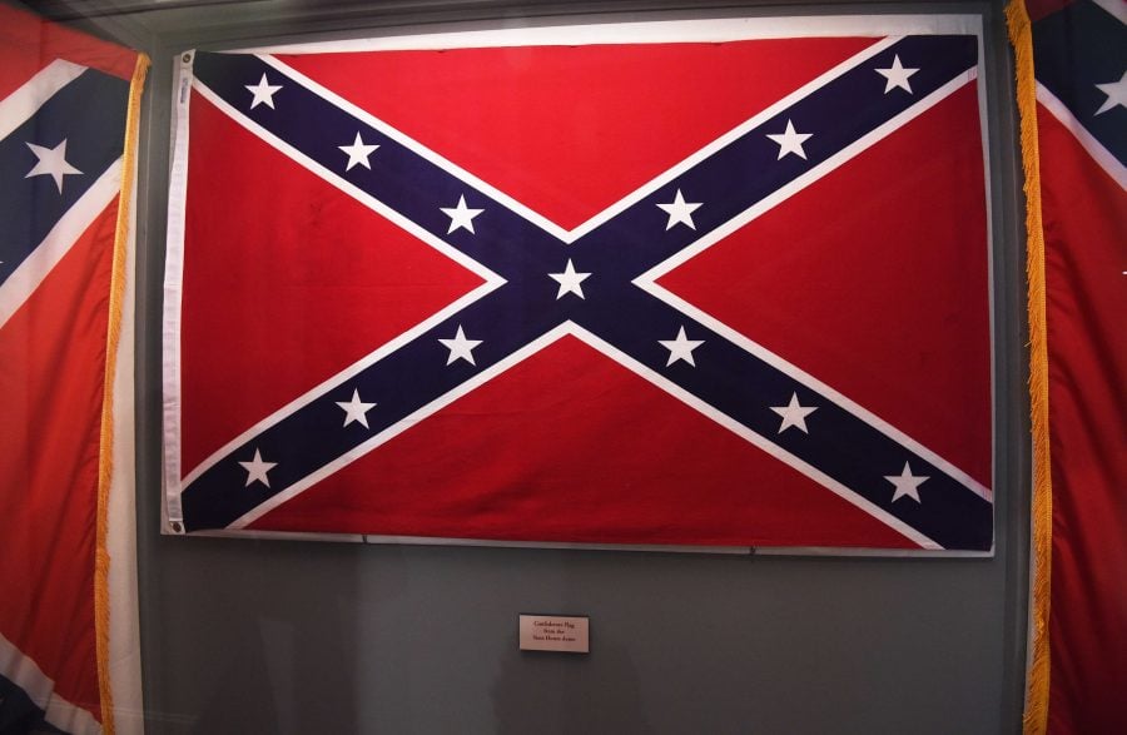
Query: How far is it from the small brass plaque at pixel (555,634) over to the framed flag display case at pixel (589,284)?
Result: 648 mm
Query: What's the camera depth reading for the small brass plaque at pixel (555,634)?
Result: 1031 mm
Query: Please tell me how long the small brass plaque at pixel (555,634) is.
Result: 126 mm
